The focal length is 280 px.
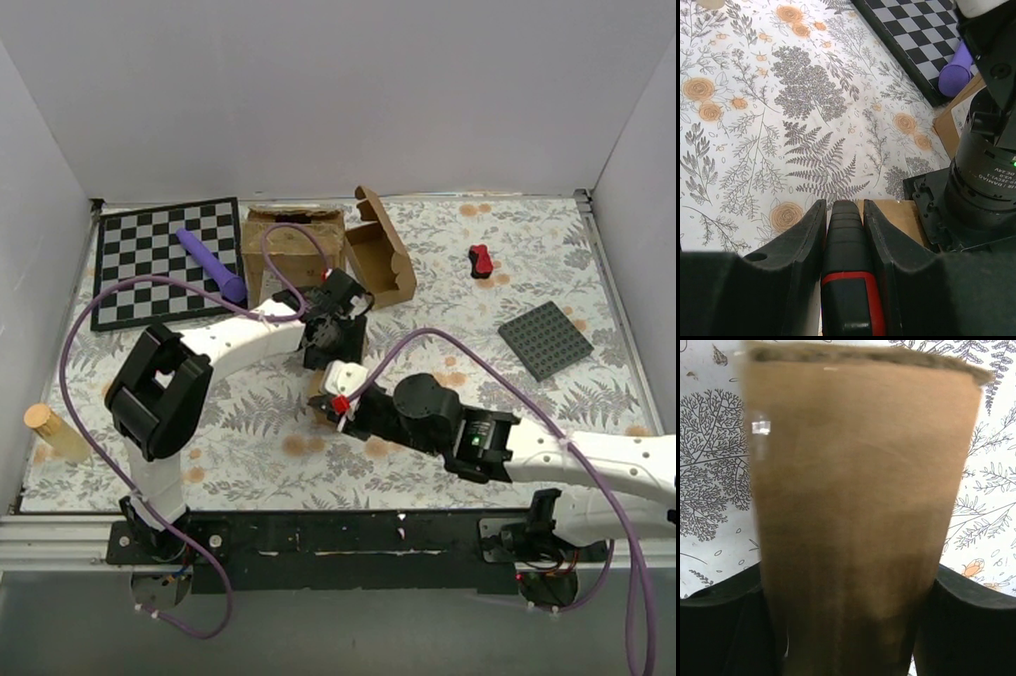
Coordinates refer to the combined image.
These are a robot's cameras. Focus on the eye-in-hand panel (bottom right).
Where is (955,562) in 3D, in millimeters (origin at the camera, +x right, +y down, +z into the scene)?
(86, 43, 217)

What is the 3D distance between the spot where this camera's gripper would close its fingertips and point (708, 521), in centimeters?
8.8

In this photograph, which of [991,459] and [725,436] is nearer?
[725,436]

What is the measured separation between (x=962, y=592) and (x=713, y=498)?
0.141 meters

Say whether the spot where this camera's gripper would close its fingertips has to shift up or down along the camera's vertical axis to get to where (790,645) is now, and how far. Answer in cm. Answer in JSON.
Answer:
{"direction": "down", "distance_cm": 2.9}

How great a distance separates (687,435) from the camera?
0.464 ft

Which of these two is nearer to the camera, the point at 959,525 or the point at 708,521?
the point at 708,521

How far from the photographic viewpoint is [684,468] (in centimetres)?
14.9

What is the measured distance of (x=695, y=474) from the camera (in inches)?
5.95

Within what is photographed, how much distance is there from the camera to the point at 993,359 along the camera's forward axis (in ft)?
0.490

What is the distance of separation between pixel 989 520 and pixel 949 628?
0.157 m

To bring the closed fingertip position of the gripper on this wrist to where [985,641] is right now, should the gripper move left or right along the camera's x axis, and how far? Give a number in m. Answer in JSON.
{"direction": "right", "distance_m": 0.025}

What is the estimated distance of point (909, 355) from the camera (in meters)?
0.141

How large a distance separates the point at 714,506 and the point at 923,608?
0.129 meters

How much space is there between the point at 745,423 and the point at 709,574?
0.340 feet

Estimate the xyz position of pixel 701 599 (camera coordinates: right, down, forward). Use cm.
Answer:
(-3.5, 2.2, 6.6)

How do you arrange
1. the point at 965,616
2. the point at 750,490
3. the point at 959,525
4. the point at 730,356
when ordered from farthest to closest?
1. the point at 959,525
2. the point at 750,490
3. the point at 730,356
4. the point at 965,616

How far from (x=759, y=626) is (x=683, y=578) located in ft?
0.435

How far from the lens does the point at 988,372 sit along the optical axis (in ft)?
0.499

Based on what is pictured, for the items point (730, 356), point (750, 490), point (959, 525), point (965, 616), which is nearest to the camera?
point (965, 616)

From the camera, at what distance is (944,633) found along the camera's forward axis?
73mm

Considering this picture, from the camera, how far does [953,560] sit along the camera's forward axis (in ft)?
0.707

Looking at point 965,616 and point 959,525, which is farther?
point 959,525

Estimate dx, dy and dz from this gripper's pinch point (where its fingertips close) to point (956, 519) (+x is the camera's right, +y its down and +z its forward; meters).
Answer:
(0.076, -0.011, 0.047)

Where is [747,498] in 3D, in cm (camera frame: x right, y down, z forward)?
(-5.9, -0.6, 16.3)

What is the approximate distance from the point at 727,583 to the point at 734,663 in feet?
0.079

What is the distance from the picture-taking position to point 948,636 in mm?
70
